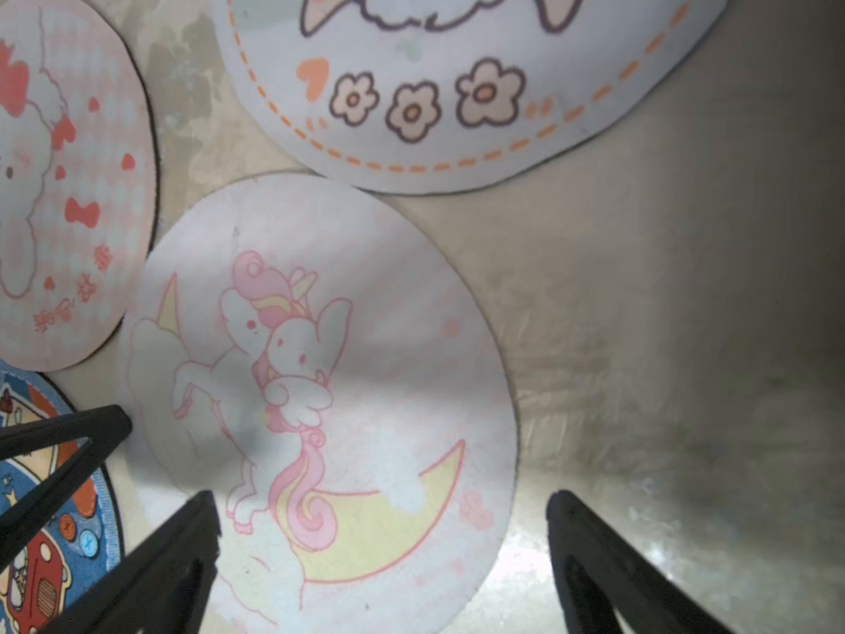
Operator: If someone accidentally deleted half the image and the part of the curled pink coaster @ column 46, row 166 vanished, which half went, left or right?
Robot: left
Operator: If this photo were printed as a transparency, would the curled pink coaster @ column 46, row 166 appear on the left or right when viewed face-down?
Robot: right
